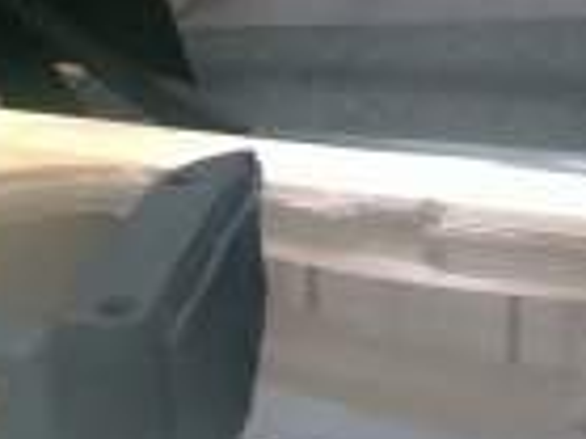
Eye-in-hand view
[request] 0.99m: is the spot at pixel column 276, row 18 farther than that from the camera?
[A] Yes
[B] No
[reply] A
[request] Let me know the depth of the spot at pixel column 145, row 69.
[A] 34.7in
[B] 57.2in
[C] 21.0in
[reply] B
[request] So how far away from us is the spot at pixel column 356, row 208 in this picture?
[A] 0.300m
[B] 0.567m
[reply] A
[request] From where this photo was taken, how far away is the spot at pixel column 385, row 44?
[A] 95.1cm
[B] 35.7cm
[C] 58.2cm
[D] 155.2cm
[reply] D
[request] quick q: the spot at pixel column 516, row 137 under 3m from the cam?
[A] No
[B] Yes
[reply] B
